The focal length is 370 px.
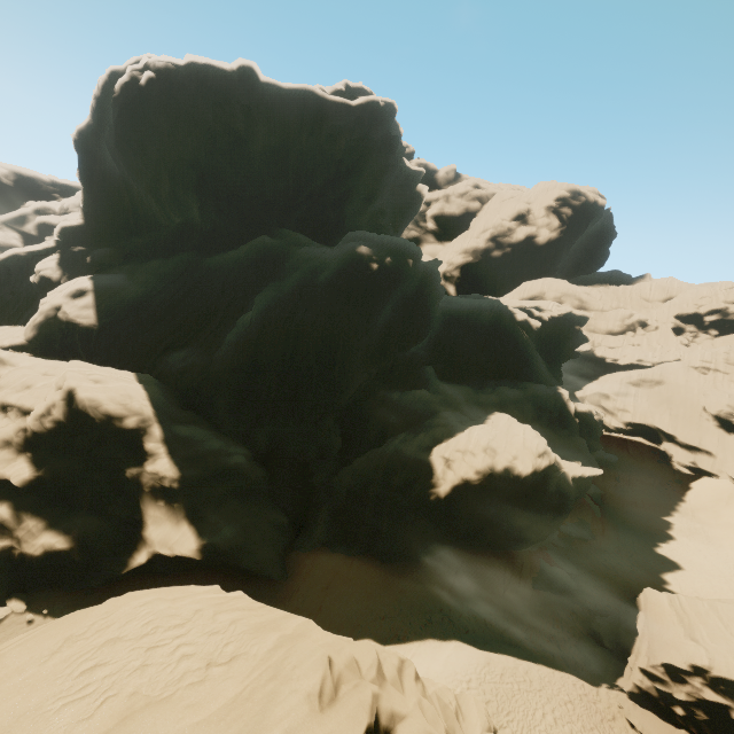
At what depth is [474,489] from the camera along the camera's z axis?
24234 mm

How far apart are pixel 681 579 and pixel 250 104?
62.2 meters

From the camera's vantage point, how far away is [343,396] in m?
35.0

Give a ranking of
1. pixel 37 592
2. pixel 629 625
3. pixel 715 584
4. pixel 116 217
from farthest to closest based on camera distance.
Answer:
pixel 116 217
pixel 715 584
pixel 629 625
pixel 37 592

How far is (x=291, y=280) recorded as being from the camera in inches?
1339

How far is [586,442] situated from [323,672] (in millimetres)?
39370

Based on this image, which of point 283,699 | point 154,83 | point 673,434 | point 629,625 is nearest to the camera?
point 283,699

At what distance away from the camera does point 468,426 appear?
94.5 ft

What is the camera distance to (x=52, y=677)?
6895 millimetres

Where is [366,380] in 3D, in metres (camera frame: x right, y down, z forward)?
(-0.06, 1.42, 39.56)

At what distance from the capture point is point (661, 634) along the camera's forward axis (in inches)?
787

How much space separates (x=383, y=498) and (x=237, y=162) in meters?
40.2

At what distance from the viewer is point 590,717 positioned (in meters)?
17.9

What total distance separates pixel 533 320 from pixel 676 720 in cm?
3754

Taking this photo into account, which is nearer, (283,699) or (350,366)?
(283,699)

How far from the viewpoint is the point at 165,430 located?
27594 mm

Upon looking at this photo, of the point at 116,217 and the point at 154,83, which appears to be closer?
the point at 154,83

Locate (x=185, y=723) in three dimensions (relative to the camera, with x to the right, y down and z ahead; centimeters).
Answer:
(-306, 600, 618)

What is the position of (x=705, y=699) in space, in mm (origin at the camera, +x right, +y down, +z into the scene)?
(15713, 15394, 17016)

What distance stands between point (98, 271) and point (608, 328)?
269ft

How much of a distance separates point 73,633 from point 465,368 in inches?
1496

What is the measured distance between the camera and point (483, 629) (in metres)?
22.7

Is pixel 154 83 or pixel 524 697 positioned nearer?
pixel 524 697
